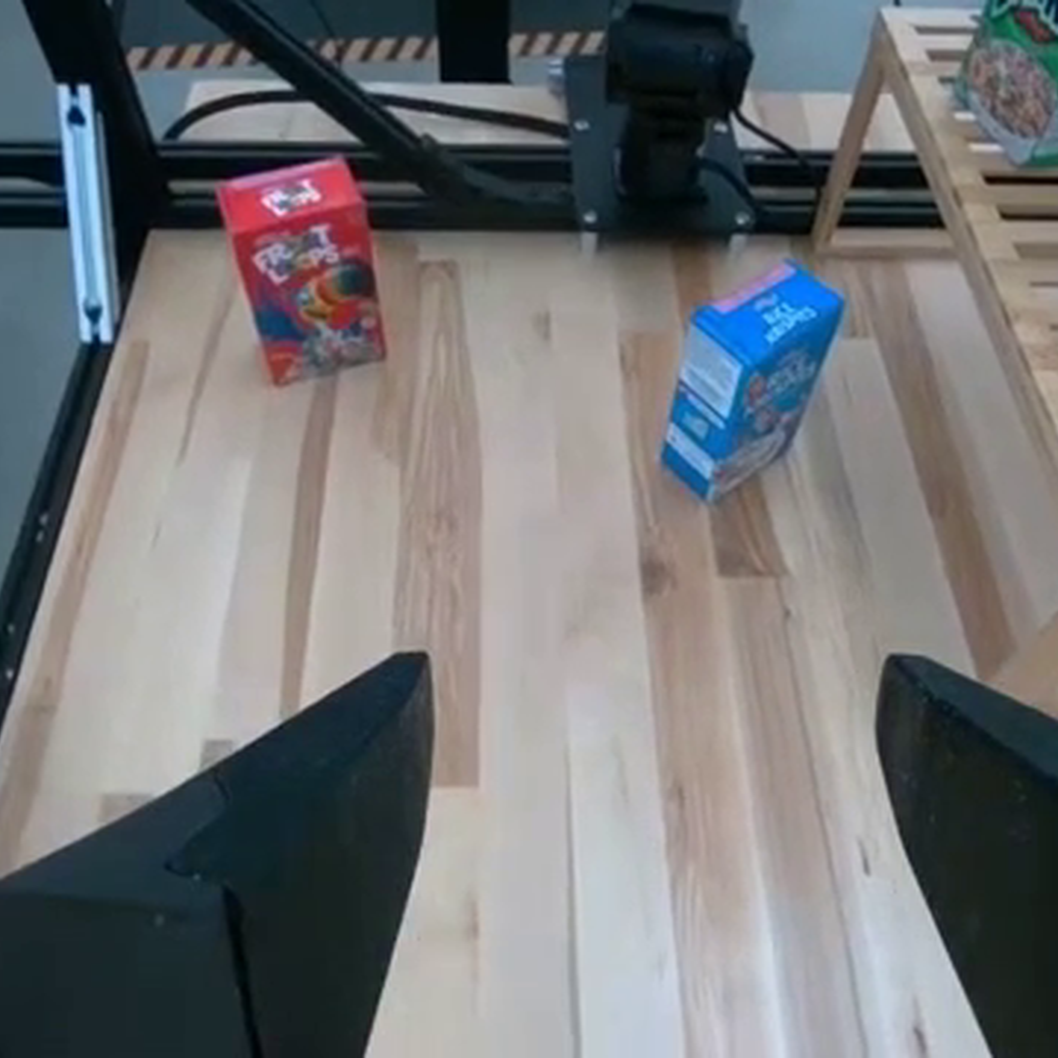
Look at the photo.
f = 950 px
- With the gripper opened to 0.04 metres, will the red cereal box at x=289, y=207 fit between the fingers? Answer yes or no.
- No
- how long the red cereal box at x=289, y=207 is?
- 0.125 metres
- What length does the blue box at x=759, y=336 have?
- 0.138 metres
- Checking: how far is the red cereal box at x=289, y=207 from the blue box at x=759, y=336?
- 0.261 metres
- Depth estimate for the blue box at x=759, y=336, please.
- 0.472 metres
